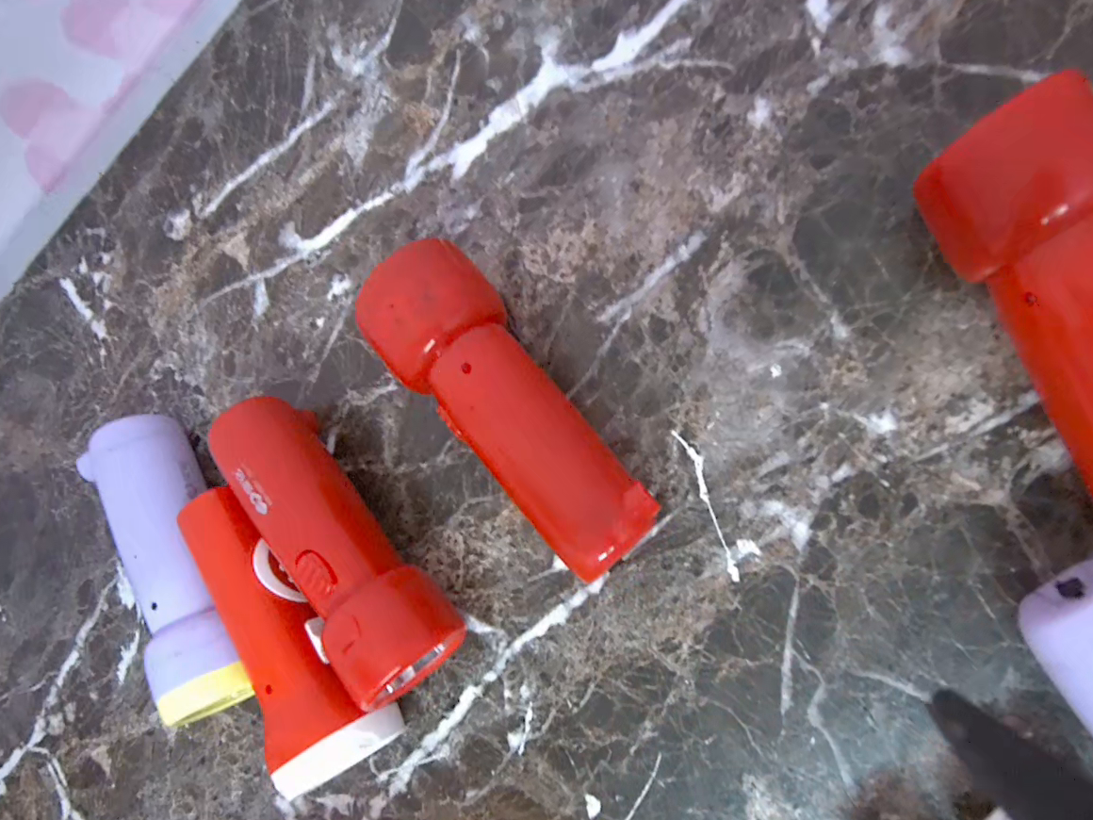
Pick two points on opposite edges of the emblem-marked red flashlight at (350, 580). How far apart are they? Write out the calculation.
True size ~ 11.1 cm
Edges: (225, 411), (422, 678)
Apparent size = sqrt((422 - 225)**2 + (678 - 411)**2) = 332 px
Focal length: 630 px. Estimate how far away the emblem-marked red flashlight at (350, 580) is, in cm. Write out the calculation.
Depth = focal length * true size / apparent size = 630 * 11.1 / 332 = 21.1 cm
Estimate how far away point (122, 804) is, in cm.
26.6
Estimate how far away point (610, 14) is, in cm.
23.0
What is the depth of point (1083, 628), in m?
0.15
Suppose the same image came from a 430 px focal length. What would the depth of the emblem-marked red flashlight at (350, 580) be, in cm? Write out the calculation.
Depth = focal length * true size / apparent size = 430 * 11.1 / 332 = 14.4 cm
